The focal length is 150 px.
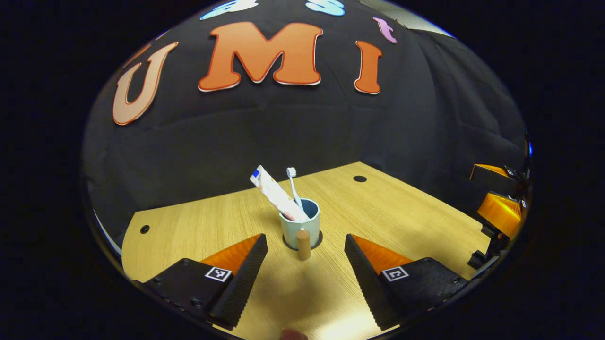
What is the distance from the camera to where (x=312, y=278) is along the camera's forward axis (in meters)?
0.245

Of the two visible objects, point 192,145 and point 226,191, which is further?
point 226,191

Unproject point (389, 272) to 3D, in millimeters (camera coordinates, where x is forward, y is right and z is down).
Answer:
(65, 56, 73)

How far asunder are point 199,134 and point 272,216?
0.390 m

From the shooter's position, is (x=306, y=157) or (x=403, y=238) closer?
(x=403, y=238)

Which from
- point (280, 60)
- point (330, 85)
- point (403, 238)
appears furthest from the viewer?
point (330, 85)

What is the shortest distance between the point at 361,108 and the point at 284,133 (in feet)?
1.367

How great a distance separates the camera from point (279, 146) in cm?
55.2

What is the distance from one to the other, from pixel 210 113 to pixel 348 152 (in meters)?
0.640

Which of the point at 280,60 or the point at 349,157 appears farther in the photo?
the point at 349,157

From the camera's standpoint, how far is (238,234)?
1.275 feet

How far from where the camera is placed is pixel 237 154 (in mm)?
494

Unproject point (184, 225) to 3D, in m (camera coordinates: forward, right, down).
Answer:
(0.399, -0.442, 0.225)

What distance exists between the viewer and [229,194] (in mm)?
551

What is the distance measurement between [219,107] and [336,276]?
0.603 m

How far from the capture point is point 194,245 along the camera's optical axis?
1.077ft

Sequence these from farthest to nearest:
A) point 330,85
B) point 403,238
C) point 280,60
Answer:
point 330,85 → point 280,60 → point 403,238

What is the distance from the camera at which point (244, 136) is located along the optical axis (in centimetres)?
47.3

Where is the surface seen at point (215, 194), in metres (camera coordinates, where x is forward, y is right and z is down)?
(0.526, -0.350, 0.100)

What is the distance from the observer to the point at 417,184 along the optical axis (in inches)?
33.33

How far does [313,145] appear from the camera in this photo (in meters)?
0.618

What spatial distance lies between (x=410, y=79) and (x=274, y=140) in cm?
80.3

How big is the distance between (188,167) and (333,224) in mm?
532
